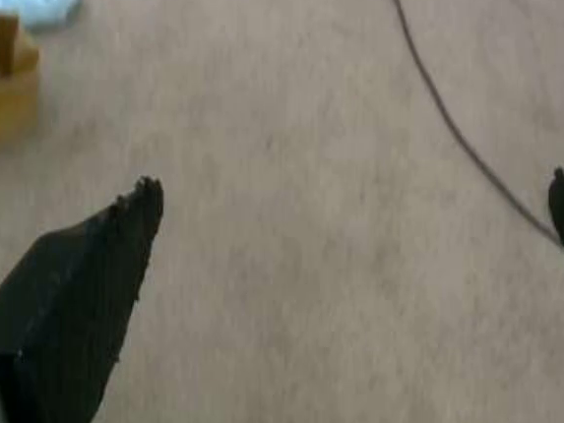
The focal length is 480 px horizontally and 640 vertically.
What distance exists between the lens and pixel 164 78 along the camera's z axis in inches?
26.30

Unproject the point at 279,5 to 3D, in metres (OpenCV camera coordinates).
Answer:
(-0.003, -0.273, 0.836)

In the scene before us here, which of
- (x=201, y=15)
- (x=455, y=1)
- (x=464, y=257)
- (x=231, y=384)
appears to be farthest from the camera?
(x=455, y=1)

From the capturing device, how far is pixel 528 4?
3.555ft

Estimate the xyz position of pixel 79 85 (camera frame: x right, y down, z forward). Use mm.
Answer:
(-255, -122, 627)

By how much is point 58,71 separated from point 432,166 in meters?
0.515

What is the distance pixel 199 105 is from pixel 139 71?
9.1 cm

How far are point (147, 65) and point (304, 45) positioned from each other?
25.4 centimetres

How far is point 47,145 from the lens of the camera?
22.21 inches

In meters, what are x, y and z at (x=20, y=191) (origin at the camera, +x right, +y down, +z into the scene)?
(-0.272, -0.017, 0.523)

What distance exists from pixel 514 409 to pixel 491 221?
0.714 feet

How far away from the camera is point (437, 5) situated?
0.971 m

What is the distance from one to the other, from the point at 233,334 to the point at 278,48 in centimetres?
40.5

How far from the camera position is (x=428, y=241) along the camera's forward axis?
0.601 metres

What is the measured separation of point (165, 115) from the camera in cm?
62.8

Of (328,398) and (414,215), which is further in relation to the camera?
(414,215)

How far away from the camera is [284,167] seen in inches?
24.45

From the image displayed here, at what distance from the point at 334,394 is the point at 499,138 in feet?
1.574

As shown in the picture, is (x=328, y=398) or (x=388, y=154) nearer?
(x=328, y=398)

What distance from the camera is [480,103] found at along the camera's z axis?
805 millimetres

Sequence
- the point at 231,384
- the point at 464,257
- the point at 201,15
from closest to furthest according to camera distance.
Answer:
the point at 231,384
the point at 464,257
the point at 201,15

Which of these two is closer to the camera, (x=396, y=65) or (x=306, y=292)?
(x=306, y=292)

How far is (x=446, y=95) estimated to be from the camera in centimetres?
79.4
